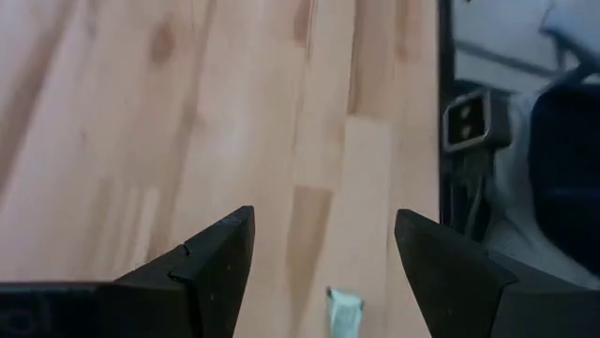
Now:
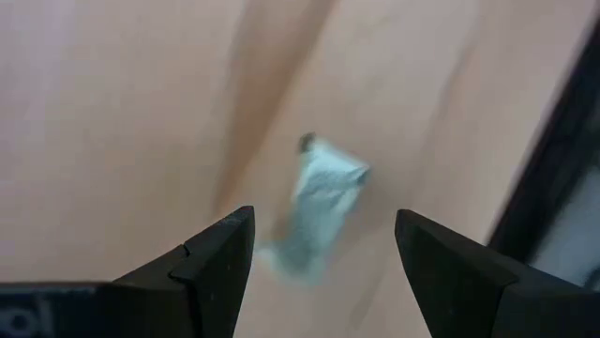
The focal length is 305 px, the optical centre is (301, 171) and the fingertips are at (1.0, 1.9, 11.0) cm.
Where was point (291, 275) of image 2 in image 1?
out of view
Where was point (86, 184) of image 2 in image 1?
out of view
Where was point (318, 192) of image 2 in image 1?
[343, 317]
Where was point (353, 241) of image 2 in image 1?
out of view
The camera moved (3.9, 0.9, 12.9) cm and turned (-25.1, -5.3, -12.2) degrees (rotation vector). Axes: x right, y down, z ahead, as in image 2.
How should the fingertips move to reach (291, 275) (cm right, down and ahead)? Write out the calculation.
In image 1: out of view, so can't triangulate
Depth by eye ≈ 13.4 cm
Right of the camera = (x - centre x) * depth / focal length = (291 - 301) * 13.4 / 305 = -0.4 cm
Down from the camera = (y - centre y) * depth / focal length = (275 - 171) * 13.4 / 305 = 4.6 cm
Offset = (right, down, depth) - fingertips = (-0.4, 4.6, 13.4) - (1.0, 1.9, 11.0) = (-1.4, 2.7, 2.4) cm
Is that point where the fingertips would close? no
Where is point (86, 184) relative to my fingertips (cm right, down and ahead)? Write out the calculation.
In image 1: out of view, so can't triangulate
Depth by eye ≈ 10.8 cm
Right of the camera = (x - centre x) * depth / focal length = (86 - 301) * 10.8 / 305 = -7.6 cm
Down from the camera = (y - centre y) * depth / focal length = (184 - 171) * 10.8 / 305 = 0.5 cm
Offset = (right, down, depth) - fingertips = (-7.6, 0.5, 10.8) - (1.0, 1.9, 11.0) = (-8.6, -1.4, -0.2) cm
Is that point where the fingertips would close? no
